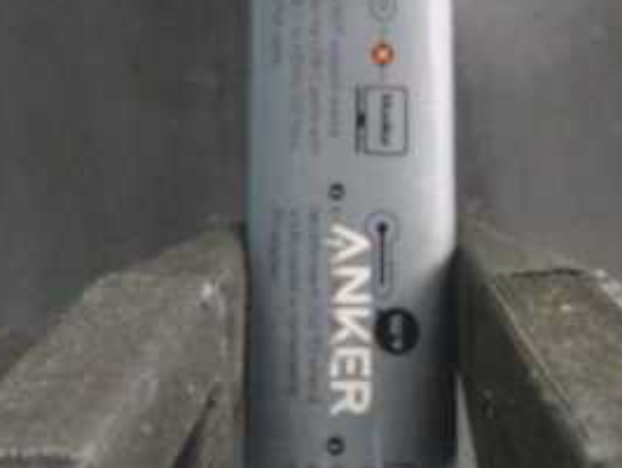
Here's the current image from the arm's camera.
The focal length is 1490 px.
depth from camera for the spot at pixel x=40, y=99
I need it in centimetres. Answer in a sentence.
The spot at pixel x=40, y=99 is at a depth of 21.6 centimetres.
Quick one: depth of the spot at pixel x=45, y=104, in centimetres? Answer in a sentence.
The distance from the camera to the spot at pixel x=45, y=104 is 21.6 centimetres.
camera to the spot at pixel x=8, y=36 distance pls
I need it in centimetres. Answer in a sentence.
From where the picture was taken, the spot at pixel x=8, y=36 is about 21.7 centimetres away.
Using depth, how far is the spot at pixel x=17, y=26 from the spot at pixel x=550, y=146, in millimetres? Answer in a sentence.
The segment joining the spot at pixel x=17, y=26 and the spot at pixel x=550, y=146 has a length of 81 millimetres.
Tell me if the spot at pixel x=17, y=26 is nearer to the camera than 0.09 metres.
No.
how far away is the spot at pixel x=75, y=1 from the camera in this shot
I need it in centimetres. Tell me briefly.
The depth of the spot at pixel x=75, y=1 is 21.6 centimetres.
